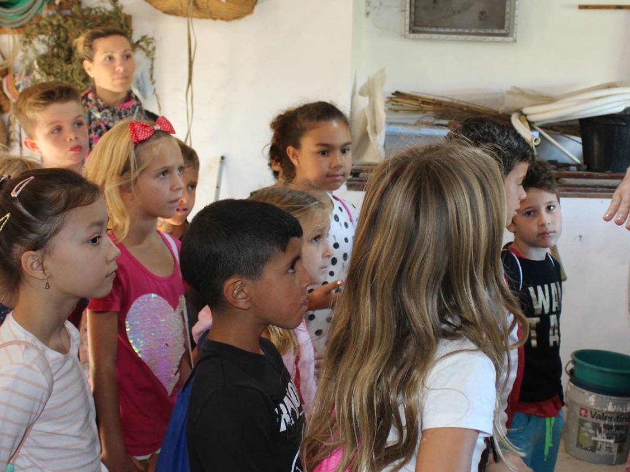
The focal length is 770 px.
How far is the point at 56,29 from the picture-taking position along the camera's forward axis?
4417mm

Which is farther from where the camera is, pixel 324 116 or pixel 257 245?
pixel 324 116

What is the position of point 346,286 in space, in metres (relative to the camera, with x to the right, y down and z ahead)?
(0.06, 0.10, 1.49)

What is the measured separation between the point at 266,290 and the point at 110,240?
0.49m

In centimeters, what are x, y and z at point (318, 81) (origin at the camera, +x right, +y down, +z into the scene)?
(2, -92, 454)

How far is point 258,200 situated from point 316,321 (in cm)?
62

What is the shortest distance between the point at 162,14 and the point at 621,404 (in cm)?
330

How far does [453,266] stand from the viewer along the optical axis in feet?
4.55

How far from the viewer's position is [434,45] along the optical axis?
16.3ft

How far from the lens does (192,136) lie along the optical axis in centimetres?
473

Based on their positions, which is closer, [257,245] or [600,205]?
[257,245]

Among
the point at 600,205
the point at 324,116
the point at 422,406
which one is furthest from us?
the point at 600,205

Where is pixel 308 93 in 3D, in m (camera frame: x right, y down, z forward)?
(-0.04, -0.85, 4.56)

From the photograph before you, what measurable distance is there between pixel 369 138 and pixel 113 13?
1.65m

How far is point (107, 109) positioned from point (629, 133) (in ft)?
9.41

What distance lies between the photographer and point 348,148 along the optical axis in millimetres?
2864

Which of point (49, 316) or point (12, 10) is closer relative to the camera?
point (49, 316)

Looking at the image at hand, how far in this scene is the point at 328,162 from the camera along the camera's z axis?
2.77m

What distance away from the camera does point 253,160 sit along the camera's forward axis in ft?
15.4

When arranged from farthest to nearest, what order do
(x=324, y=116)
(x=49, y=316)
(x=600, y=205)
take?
1. (x=600, y=205)
2. (x=324, y=116)
3. (x=49, y=316)

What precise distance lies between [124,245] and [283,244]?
28.4 inches

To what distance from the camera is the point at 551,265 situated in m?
2.67

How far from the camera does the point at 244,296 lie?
5.70 feet
